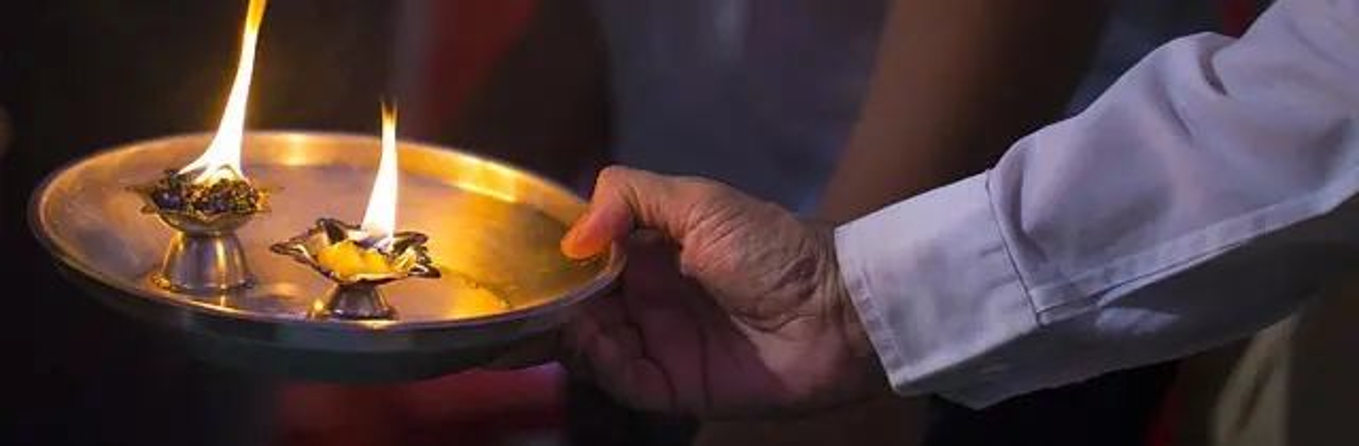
Q1. Under 66 cm from the camera, the spot at pixel <996, 11>? Write 1 for yes and 0 for no.
A1. 0

Q2. Distance between the oil lamp @ <364, 249> and the flame @ <385, 185> please
Give it in cm. No need to be exact.
A2. 4 cm.

Q3. How far away from the viewer does the oil lamp @ <364, 249> sit (cm)? No need to be exact.
A3. 96 cm.

Q4. Tell me the distance from the viewpoint to the shirt cuff @ <937, 289>. Give it in cm. No need to be exact.
A4. 106 cm.

Q5. Need depth of the flame @ <385, 185> from the camera. Give it in cm. No need to be exact.
A5. 99 cm.

